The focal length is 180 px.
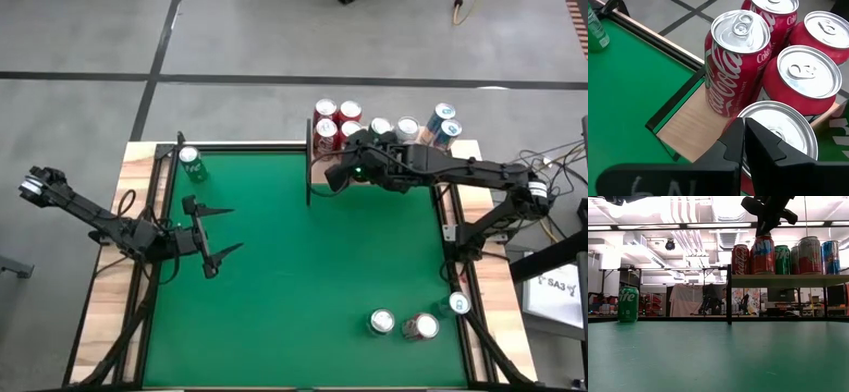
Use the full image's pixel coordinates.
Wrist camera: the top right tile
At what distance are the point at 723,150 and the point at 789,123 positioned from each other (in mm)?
64

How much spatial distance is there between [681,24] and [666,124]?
1.746 meters

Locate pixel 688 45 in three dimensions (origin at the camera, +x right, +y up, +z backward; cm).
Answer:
(-27.2, 47.5, -163.0)

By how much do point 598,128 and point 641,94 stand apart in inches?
4.20

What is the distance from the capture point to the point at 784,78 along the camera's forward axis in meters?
0.130

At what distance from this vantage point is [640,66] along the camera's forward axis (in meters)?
0.459

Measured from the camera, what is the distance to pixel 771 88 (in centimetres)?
13.9

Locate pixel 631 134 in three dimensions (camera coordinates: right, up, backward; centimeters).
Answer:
(-17.7, -7.5, -37.3)

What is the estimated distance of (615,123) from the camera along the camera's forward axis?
0.382 metres

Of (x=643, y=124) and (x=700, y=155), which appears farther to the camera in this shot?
(x=643, y=124)

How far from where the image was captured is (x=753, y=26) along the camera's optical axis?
0.502 ft

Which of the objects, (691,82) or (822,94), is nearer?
(822,94)

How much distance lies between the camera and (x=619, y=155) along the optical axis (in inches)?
13.82

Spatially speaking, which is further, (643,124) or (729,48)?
(643,124)

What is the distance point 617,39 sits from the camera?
50.0 cm

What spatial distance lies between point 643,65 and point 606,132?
0.181 m

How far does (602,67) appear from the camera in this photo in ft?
1.480
